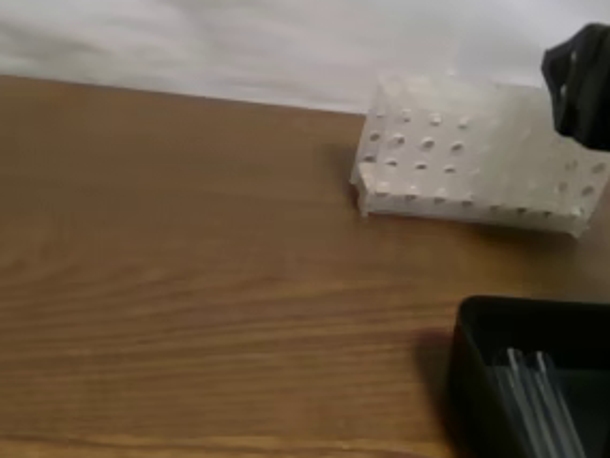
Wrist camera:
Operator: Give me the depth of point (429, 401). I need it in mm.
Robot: 369
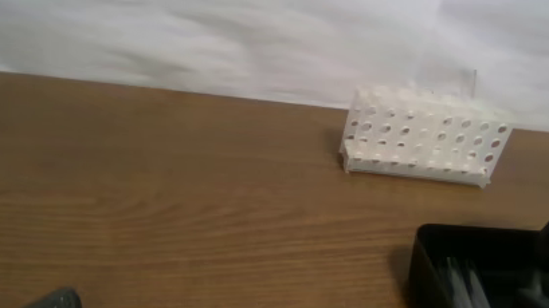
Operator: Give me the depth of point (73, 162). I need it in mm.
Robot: 445
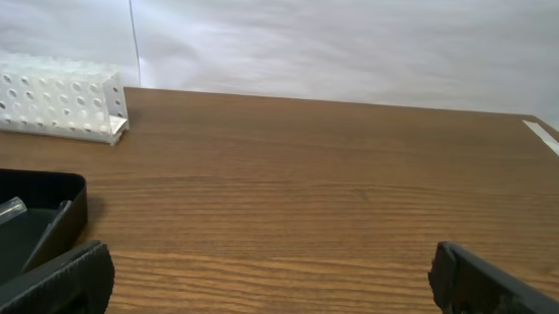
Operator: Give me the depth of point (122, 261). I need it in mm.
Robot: 291
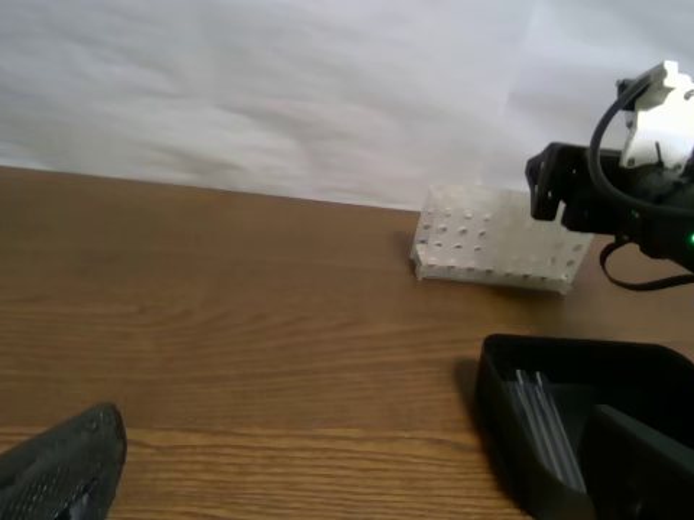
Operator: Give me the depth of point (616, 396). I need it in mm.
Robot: 385
